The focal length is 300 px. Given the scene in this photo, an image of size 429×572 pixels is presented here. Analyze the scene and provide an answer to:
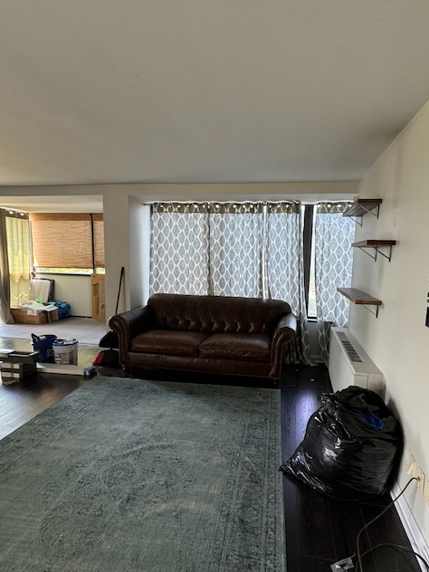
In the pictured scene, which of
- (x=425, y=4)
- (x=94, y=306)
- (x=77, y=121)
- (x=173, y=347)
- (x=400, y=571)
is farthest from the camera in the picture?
(x=94, y=306)

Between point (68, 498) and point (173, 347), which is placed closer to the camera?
point (68, 498)

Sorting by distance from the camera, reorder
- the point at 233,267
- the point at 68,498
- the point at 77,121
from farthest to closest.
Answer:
the point at 233,267 > the point at 77,121 > the point at 68,498

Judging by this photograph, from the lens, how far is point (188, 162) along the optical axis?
3.07 metres

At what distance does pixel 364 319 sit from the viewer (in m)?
2.72

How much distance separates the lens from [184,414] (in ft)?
8.63

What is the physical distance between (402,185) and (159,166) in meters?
2.30

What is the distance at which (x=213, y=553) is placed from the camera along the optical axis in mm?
1370

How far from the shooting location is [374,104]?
1.73 metres

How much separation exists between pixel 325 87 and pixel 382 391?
1.91 m

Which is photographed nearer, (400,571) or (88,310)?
(400,571)

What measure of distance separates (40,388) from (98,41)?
307 cm

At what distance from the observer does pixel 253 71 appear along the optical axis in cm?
151

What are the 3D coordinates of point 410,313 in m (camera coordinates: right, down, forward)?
(1.13, 0.16, 1.65)

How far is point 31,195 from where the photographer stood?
4.54 m

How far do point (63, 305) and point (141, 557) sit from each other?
6115mm

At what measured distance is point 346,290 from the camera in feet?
9.45

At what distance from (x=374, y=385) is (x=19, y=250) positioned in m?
6.99

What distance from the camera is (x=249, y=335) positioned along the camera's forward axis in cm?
367

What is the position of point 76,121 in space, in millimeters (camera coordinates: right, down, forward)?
(-936, -1124, 2249)

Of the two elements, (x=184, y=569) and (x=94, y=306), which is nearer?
(x=184, y=569)

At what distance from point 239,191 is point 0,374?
11.4 feet

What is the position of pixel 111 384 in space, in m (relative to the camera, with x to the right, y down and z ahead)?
(-1.07, 1.05, 3.29)
